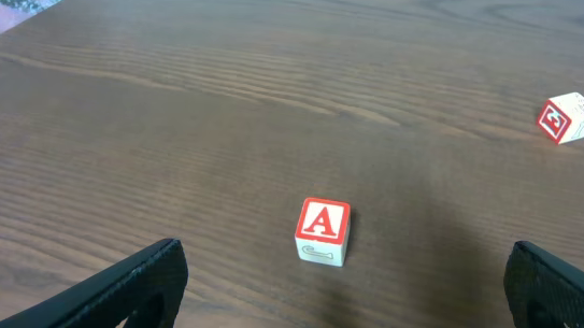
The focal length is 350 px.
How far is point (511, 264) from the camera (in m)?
0.09
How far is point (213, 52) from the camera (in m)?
0.41
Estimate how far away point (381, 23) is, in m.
0.45
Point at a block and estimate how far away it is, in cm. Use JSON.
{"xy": [322, 236], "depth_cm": 21.3}
